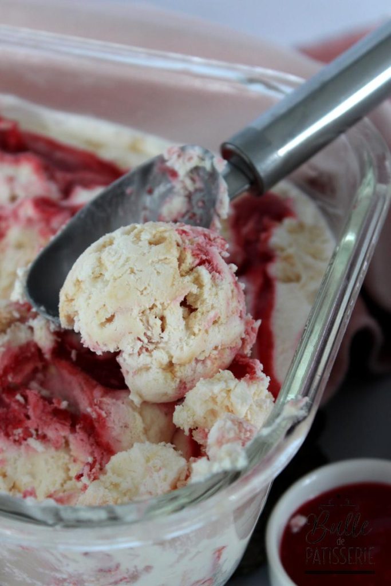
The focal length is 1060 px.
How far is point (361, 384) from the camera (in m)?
0.39
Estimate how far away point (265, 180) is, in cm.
34.1
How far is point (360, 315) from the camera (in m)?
0.39
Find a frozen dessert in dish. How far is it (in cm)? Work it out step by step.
Location: (158, 307)
Opposite edges: (77, 261), (246, 352)
Size in pixels = √((246 - 77)² + (352 - 261)²) = 192 px
True size ≈ 5.3 cm
Distance from the camera = focal length × true size / size in pixels = 1060 × 5.3 / 192 = 29.3 cm
